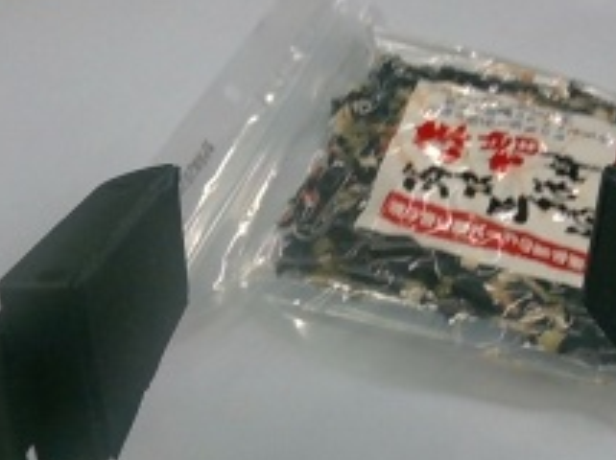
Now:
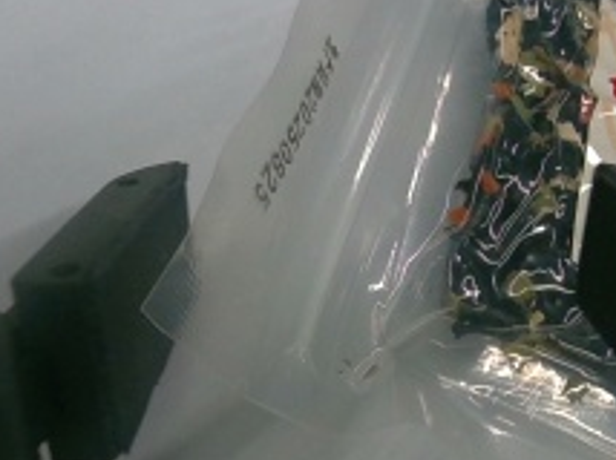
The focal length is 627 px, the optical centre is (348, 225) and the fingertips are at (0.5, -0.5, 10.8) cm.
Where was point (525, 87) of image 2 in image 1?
[344, 143]
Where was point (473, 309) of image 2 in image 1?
[291, 263]
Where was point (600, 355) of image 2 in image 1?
[375, 272]
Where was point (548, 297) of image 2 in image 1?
[338, 249]
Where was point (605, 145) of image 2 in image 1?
[394, 163]
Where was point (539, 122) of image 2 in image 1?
[349, 159]
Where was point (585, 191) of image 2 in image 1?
[379, 191]
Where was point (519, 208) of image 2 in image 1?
[326, 207]
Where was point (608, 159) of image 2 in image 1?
[394, 171]
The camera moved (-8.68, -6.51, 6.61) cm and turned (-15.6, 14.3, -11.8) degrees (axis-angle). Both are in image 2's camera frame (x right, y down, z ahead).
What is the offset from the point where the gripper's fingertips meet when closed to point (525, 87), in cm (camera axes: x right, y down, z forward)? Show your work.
Match in image 1: (344, 143)
Lens distortion: small
With the camera's turn undone = (344, 143) rotated by (15.6, -14.3, 11.8) degrees = (216, -63)
Shift in x = 216 - 525 = -309 px
Pixels from centre = 216 - 348 = -132 px
Depth = (focal length × move right - pixels from centre × move ahead) / shift = (627 × (-8.68) - (-132) × 6.61) / (-309) = (-5442.36 - (-872.52)) / (-309) = -4569.84 / (-309) = 14.8 cm
Right of the camera = (x - centre x) × depth / focal length = (525 - 348) × 14.8 / 627 = 4.2 cm
Down from the camera = (y - centre y) × depth / focal length = (87 - 225) × 14.8 / 627 = -3.3 cm
From the fingertips = (right, down, depth) - fingertips = (4.2, -3.3, 14.8) - (0.5, -0.5, 10.8) = (3.7, -2.8, 4.0) cm
If I closed now, would that point be between the fingertips? no
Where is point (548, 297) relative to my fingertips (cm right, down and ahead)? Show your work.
Match in image 1: (338, 249)
Lens distortion: small
With the camera's turn undone = (338, 249) rotated by (15.6, -14.3, 11.8) degrees = (188, 54)
Shift in x = 188 - 548 = -360 px
Pixels from centre = 188 - 348 = -160 px
Depth = (focal length × move right - pixels from centre × move ahead) / shift = (627 × (-8.68) - (-160) × 6.61) / (-360) = (-5442.36 - (-1057.6)) / (-360) = -4384.76 / (-360) = 12.2 cm
Right of the camera = (x - centre x) × depth / focal length = (548 - 348) × 12.2 / 627 = 3.9 cm
Down from the camera = (y - centre y) × depth / focal length = (297 - 225) × 12.2 / 627 = 1.4 cm
From the fingertips = (right, down, depth) - fingertips = (3.9, 1.4, 12.2) - (0.5, -0.5, 10.8) = (3.4, 1.9, 1.4) cm
If I closed now, would that point be between the fingertips? no
